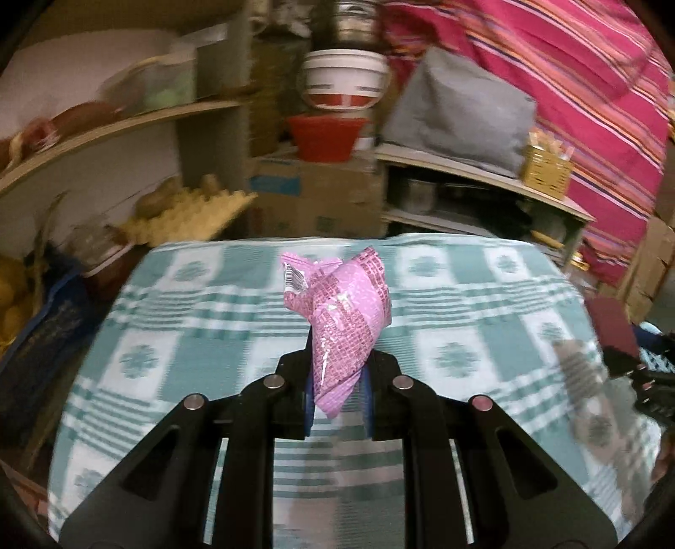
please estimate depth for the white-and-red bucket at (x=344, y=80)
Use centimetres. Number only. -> 69
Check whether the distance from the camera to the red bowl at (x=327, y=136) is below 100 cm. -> Yep
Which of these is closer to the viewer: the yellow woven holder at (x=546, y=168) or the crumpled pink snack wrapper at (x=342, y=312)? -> crumpled pink snack wrapper
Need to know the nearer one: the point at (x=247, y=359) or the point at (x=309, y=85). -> point at (x=247, y=359)
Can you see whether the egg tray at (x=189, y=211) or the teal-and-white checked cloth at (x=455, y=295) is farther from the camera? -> egg tray
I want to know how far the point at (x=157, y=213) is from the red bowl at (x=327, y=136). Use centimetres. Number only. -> 49
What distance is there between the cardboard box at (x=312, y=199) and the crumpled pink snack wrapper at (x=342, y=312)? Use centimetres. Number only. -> 60
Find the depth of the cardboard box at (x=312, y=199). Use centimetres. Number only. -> 66
